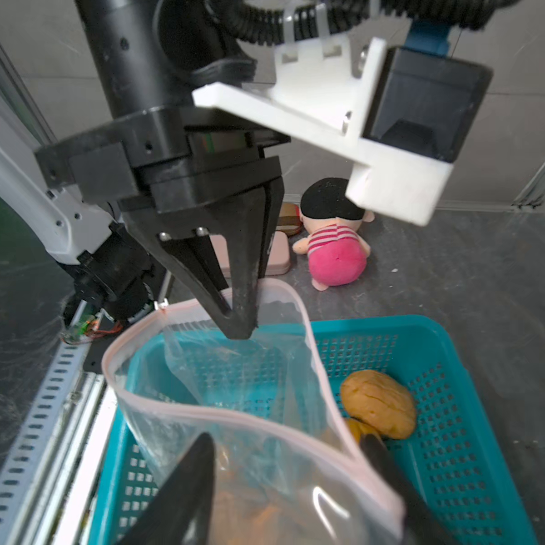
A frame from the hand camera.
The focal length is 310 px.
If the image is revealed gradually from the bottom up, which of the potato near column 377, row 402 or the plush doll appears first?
The potato

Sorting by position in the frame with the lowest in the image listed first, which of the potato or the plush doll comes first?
The potato

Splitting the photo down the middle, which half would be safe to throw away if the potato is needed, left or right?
Left

